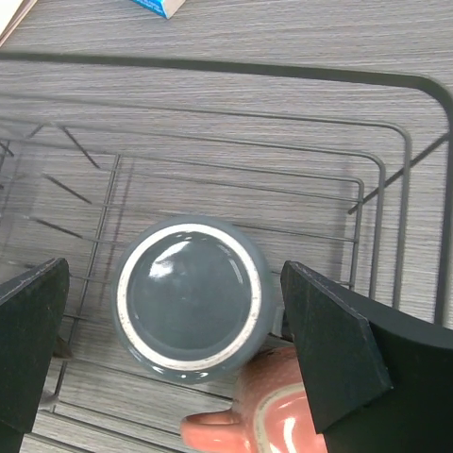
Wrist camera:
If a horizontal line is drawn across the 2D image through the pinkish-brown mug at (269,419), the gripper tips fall above it.
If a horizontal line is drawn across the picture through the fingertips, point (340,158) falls above it.
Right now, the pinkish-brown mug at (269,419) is 3 inches from the gripper tips.
